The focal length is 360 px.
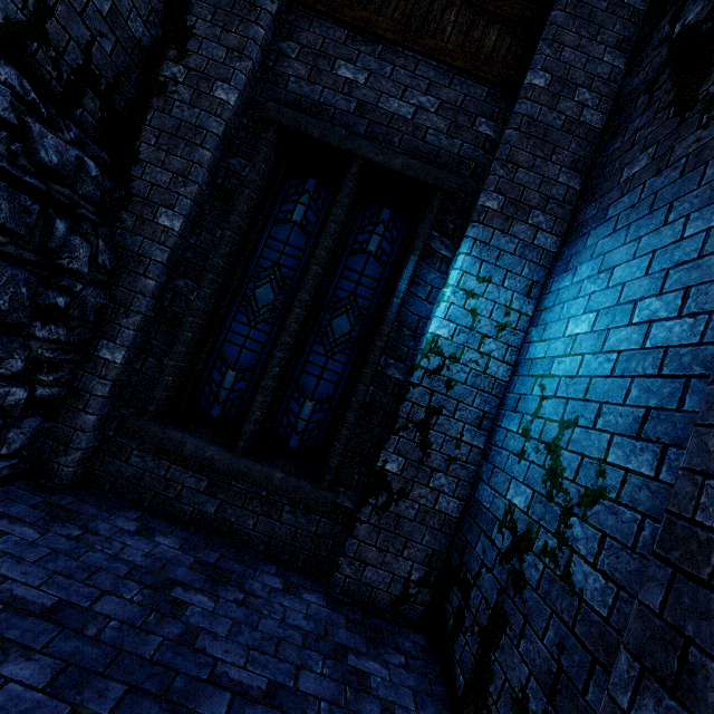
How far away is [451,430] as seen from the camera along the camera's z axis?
369 centimetres

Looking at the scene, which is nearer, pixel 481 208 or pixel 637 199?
pixel 637 199

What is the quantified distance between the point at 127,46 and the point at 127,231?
1.85 m

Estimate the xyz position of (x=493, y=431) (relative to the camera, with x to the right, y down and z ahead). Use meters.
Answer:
(1.48, 0.81, 3.88)

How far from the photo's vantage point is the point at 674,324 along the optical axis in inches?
84.7

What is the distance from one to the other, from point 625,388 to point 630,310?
622mm

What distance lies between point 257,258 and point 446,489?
11.2ft

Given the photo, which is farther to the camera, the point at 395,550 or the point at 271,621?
the point at 395,550

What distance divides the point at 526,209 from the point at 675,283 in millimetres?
1953

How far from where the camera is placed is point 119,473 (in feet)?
12.6

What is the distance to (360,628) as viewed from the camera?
3.27m

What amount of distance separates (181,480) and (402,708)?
2.84 m

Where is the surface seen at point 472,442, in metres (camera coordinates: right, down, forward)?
(1.20, 0.88, 3.70)

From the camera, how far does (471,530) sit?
354 centimetres

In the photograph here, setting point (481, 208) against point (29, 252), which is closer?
point (29, 252)

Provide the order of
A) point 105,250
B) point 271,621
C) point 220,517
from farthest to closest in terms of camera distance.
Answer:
point 220,517, point 105,250, point 271,621

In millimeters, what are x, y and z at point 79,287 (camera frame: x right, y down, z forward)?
(-2565, -645, 3303)

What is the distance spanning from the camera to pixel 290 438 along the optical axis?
427 cm

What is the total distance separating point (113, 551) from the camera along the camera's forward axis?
3006 mm

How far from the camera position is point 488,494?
11.4ft

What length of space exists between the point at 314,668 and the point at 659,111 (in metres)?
5.43

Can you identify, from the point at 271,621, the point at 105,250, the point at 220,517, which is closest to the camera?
the point at 271,621

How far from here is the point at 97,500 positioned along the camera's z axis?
3.61 m
